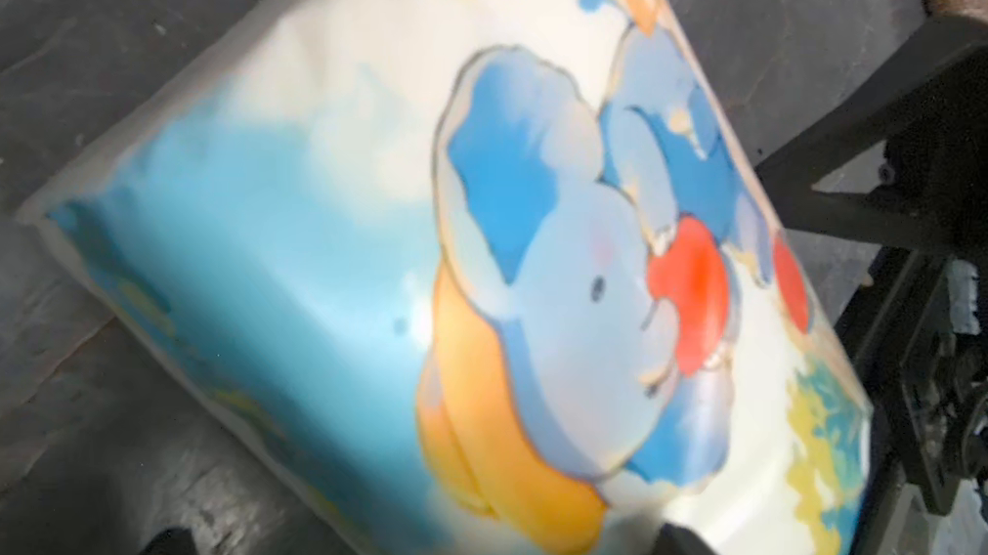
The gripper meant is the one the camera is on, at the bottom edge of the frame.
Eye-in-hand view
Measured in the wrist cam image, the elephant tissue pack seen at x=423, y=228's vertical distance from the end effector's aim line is 5 cm up.
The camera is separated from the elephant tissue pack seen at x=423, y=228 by 7 cm.
